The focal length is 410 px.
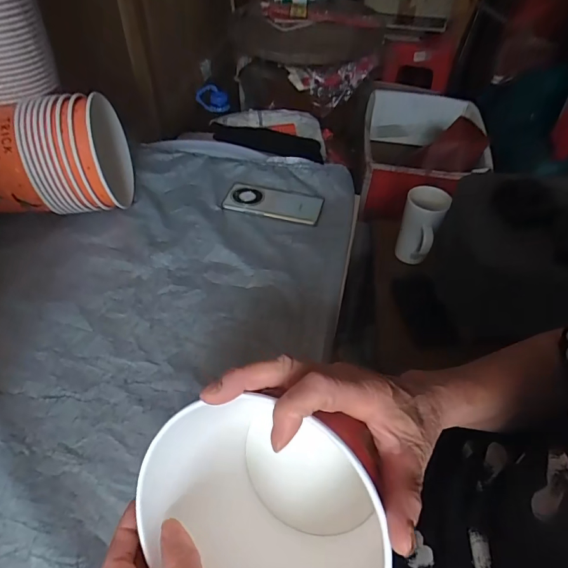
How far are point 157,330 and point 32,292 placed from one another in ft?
0.595

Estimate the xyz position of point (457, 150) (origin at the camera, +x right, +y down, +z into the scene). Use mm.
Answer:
(587, -450, 1417)

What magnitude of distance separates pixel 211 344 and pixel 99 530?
8.58 inches

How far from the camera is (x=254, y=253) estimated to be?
1.973 feet

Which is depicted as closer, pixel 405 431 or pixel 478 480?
pixel 405 431

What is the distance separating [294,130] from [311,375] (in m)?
1.059

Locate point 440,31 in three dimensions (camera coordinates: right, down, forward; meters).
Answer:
(0.878, -1.414, 2.393)

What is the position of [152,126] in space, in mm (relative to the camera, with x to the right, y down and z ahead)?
(-373, -443, 1176)

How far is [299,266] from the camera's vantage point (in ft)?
1.937

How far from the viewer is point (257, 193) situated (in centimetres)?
70.1

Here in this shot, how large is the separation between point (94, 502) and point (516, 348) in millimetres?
432

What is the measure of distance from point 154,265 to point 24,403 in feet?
0.776

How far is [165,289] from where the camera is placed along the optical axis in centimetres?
54.8

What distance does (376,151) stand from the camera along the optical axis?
1.651 m

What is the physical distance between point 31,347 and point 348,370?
0.400m

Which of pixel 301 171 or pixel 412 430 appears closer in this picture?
pixel 412 430

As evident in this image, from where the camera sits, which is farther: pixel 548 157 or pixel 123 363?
pixel 548 157

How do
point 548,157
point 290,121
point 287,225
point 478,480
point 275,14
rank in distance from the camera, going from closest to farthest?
point 478,480 → point 287,225 → point 290,121 → point 275,14 → point 548,157

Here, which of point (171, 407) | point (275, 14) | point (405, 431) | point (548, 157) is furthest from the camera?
point (548, 157)

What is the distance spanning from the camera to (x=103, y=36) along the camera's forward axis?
0.964 m

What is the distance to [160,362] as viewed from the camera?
46.9 cm

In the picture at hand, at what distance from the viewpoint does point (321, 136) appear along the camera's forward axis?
114.9 centimetres

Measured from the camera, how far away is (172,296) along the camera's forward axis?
1.777ft
